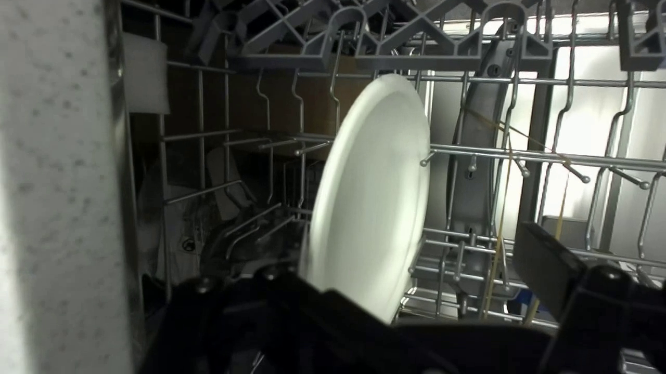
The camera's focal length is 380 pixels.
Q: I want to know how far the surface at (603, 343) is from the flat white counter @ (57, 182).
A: It's about 128 mm.
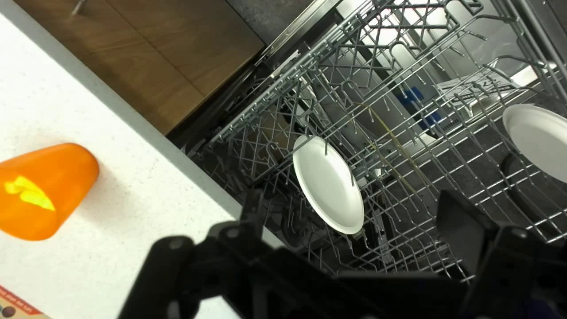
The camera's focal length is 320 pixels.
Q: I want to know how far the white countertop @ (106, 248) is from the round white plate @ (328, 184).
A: It's about 330 mm.
